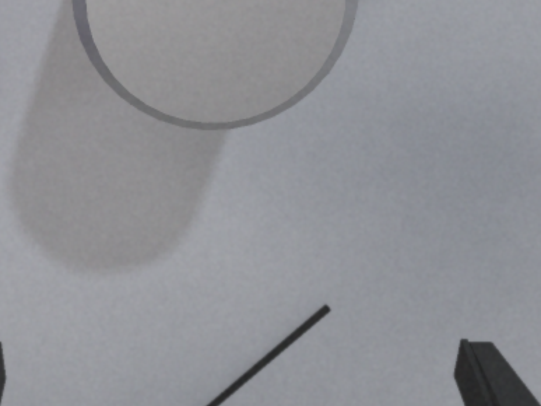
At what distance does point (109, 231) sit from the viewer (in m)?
0.40

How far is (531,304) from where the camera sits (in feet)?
1.43

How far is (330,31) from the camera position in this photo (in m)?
0.25

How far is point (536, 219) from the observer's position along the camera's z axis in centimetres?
41.5

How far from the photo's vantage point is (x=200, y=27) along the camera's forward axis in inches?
9.69

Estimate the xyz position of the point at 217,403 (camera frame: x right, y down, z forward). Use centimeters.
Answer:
(-2.5, 9.4, 44.4)

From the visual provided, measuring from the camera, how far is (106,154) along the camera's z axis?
1.252 ft

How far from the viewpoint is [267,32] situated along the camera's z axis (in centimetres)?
24.9

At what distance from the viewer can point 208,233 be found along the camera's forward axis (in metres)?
0.40

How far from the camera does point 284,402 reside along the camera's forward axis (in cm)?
45.2
